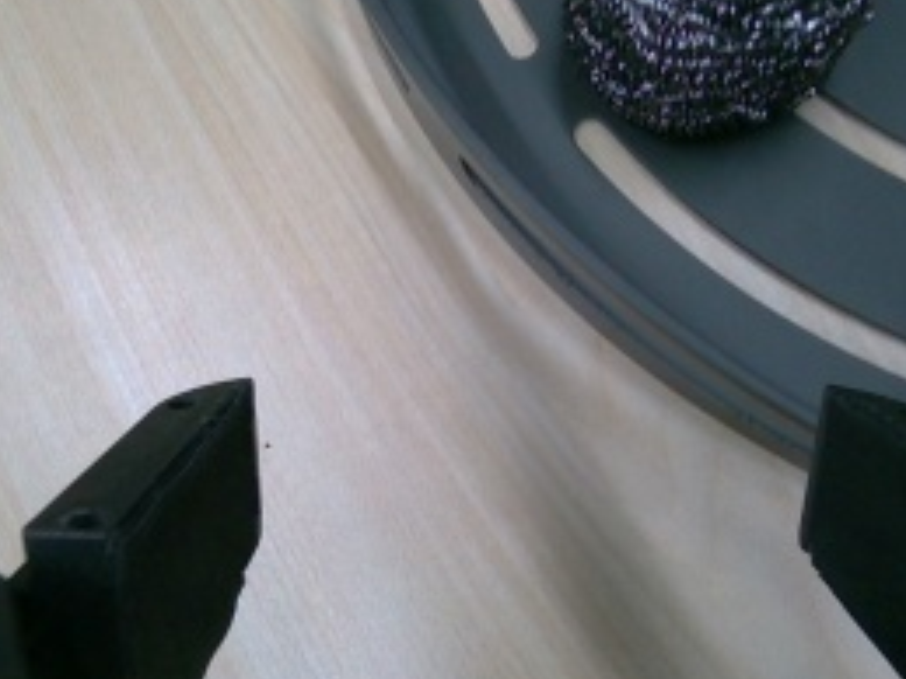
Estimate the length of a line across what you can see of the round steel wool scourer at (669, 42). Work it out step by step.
Physical size: about 5.6 cm
Opposite edges: (568, 42), (848, 42)
Size in pixels = 848 - 568 = 280 px
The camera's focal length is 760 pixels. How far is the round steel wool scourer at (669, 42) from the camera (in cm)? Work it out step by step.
Depth = focal length * physical size / size in pixels = 760 * 5.6 / 280 = 15.2 cm
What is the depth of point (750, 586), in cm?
16.0
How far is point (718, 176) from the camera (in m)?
0.17
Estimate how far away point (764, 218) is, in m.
0.17
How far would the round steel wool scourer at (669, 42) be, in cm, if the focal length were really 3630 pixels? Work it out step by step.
Depth = focal length * physical size / size in pixels = 3630 * 5.6 / 280 = 72.6 cm
